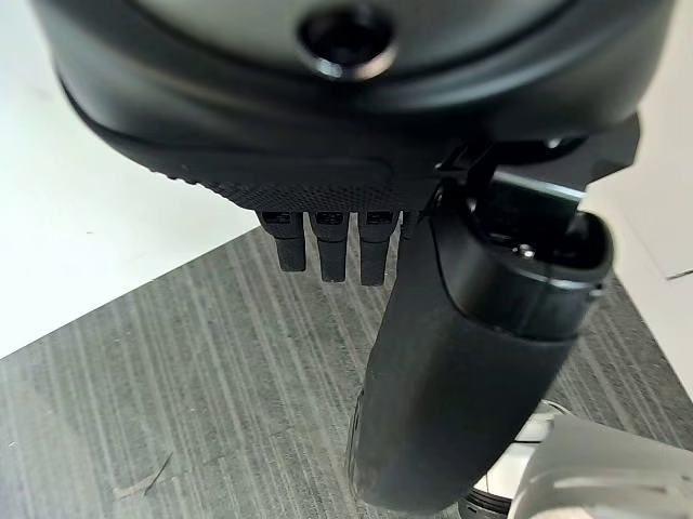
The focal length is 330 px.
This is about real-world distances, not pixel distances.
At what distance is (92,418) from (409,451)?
797mm

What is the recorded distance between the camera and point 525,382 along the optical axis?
64 mm

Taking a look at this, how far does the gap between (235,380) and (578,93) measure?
2.119 feet

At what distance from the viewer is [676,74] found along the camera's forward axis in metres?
0.305

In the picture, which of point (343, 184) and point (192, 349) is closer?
point (343, 184)

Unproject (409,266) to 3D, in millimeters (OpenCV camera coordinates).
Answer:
(10, -1, 69)

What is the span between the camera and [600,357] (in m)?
0.520

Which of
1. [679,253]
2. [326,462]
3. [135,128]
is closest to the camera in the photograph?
[135,128]

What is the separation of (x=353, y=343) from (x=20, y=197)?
51.2 centimetres

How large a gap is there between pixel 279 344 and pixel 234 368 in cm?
9.5

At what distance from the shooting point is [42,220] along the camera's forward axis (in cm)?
46.2

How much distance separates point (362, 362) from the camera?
57.5 cm

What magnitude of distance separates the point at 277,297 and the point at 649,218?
0.576 meters

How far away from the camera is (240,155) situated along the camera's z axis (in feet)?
0.188

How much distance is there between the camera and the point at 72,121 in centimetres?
35.0

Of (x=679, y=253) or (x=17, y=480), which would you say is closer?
(x=679, y=253)

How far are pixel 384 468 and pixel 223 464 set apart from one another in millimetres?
619

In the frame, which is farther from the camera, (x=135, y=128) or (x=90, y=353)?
(x=90, y=353)

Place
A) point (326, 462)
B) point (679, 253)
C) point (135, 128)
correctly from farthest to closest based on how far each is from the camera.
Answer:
point (326, 462) > point (679, 253) > point (135, 128)

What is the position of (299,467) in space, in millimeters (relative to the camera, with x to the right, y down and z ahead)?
(-108, 333, 558)

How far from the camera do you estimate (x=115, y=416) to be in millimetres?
618

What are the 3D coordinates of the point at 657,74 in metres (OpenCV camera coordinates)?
(0.298, -0.201, 0.322)

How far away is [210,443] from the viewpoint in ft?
1.913
